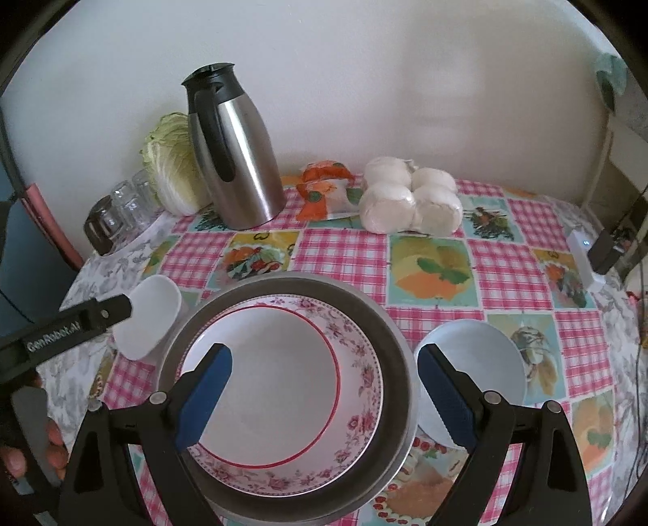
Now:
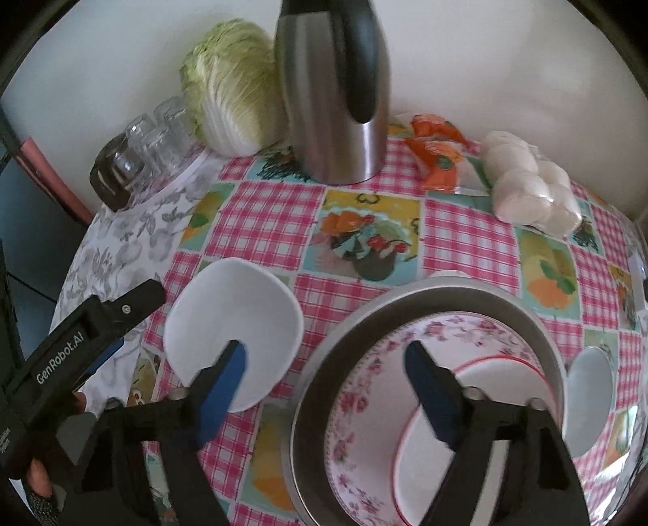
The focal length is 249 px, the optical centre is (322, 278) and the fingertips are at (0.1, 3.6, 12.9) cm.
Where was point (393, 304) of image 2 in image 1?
[231, 292]
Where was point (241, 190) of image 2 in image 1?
[183, 239]
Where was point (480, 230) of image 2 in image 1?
[350, 243]
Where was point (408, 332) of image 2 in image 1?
[239, 310]
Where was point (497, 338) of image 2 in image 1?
[319, 315]
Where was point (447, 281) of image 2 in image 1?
[274, 275]
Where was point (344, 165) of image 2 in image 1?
[248, 215]
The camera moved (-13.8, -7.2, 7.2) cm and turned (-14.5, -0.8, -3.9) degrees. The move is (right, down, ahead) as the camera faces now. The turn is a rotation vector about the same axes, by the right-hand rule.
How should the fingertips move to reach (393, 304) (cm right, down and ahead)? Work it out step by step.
Match in image 1: (231, 292)
Lens distortion: small
Corrected for the turn = (231, 292) rotated by (14.5, 0.8, 3.9) degrees = (234, 222)
Disparity in x = 234 − 393 = -159 px
Pixels from centre = 234 − 322 = -88 px
Depth = (focal length × move right − pixels from centre × move ahead) ÷ disparity = (249 × (-13.8) − (-88) × 7.2) ÷ (-159) = (-3436.2 − (-633.6)) ÷ (-159) = -2802.6 ÷ (-159) = 17.6 cm
Right of the camera ≈ 5.2 cm
Down from the camera ≈ 1.9 cm
From the fingertips = (right, down, depth) − fingertips = (5.2, 1.9, 17.6) − (0.1, 3.6, 12.9) = (5.1, -1.7, 4.7) cm
Between the fingers? no
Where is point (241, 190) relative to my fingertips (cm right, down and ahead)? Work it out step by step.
Match in image 1: (183, 239)
Lens distortion: too large to triangulate
Estimated depth ≈ 31.2 cm
Right of the camera ≈ -11.1 cm
Down from the camera ≈ -11.9 cm
From the fingertips = (right, down, depth) − fingertips = (-11.1, -11.9, 31.2) − (0.1, 3.6, 12.9) = (-11.2, -15.5, 18.3) cm
Between the fingers? no
